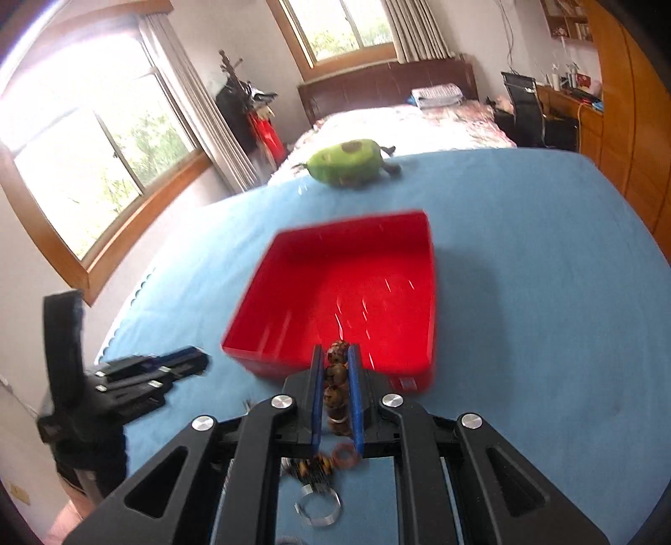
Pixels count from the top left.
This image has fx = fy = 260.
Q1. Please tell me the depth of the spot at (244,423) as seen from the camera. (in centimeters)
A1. 6.7 cm

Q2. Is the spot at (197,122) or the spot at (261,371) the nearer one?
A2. The spot at (261,371)

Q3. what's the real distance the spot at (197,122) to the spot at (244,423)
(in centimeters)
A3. 219.5 cm

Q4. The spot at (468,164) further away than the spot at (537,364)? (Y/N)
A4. Y

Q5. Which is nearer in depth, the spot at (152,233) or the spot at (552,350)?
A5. The spot at (552,350)

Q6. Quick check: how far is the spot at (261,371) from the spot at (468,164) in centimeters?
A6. 59.2 cm

